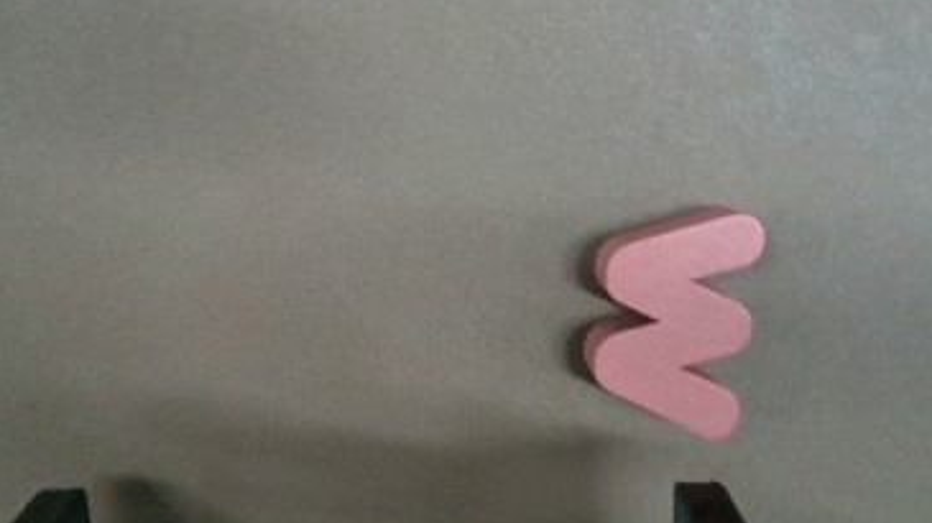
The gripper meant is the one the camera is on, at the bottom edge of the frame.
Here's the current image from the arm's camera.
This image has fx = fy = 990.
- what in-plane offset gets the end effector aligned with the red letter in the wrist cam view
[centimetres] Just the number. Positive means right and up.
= +4.6, +3.1
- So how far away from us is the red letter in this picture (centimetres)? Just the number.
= 15.5
